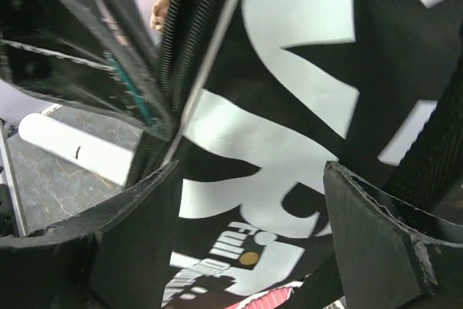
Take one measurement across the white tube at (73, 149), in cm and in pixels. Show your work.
Real span ≈ 6.0 cm
Opposite edges: (68, 160), (82, 131)
Apparent span = √((82 − 68)² + (160 − 131)²) = 32 px
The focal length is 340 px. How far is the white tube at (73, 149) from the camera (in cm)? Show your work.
Depth = focal length × real span ÷ apparent span = 340 × 6.0 ÷ 32 = 63.8 cm
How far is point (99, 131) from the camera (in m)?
0.717
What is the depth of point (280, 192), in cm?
17.5
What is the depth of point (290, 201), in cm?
18.0
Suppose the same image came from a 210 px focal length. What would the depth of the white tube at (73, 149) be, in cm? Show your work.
Depth = focal length × real span ÷ apparent span = 210 × 6.0 ÷ 32 = 39.4 cm
